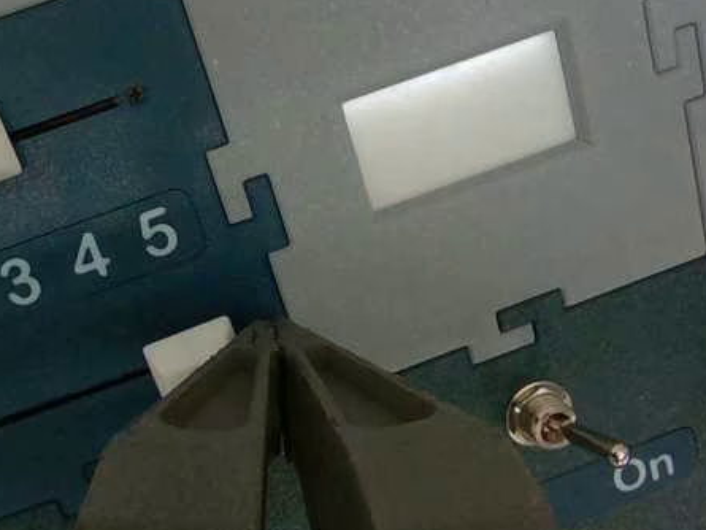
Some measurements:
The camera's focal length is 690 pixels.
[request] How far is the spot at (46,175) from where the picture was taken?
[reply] 12.8 centimeters
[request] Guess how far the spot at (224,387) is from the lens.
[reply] 10.3 centimeters
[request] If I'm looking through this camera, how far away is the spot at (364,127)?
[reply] 14.6 centimeters
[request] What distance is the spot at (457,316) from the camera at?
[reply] 16.3 centimeters
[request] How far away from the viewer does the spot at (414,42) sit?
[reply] 14.4 centimeters
